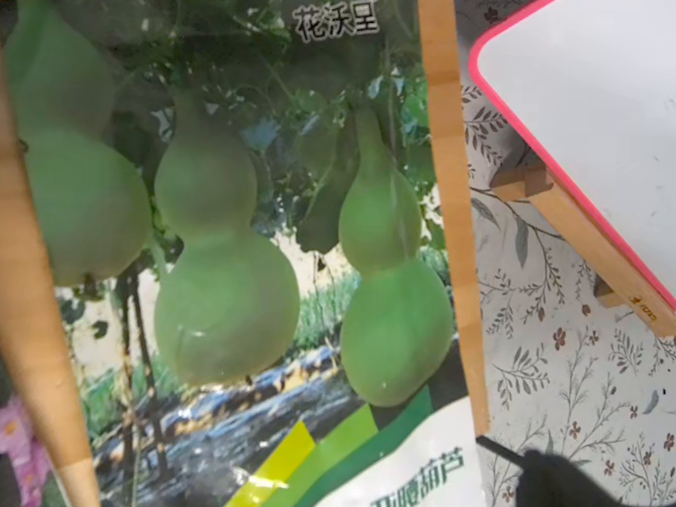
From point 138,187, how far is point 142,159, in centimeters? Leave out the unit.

0.7

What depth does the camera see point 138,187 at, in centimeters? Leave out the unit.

12.3

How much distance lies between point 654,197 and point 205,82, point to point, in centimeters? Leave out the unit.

36.1

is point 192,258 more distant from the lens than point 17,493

yes

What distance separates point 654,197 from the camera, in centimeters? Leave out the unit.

39.6

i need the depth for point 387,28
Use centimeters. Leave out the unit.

15.9

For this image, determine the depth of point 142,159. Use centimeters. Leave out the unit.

12.2

